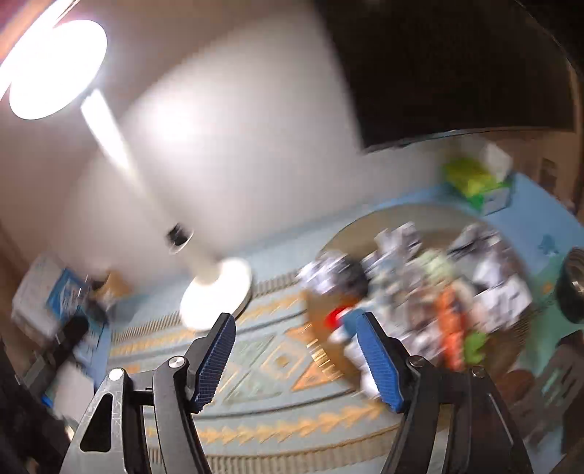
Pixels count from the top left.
**Question:** What's the 3D distance the round tray near [369, 222] to pixel [295, 191]? Give it in inches. Digits only.
**Answer:** 6.3

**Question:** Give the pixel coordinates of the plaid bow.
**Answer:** not in frame

